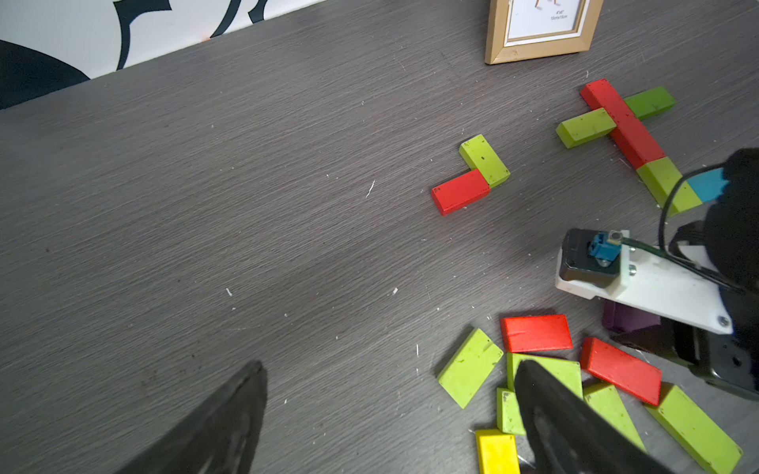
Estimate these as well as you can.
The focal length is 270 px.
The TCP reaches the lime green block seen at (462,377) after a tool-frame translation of 6.7 cm to the right, 13.0 cm down and 9.1 cm forward.
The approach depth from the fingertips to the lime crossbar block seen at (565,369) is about 9.4 cm.
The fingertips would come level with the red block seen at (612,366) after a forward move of 9.5 cm.
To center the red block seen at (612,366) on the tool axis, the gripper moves 20.1 cm to the right and 12.2 cm down.
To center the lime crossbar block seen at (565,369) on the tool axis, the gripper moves 15.8 cm to the right and 12.4 cm down.
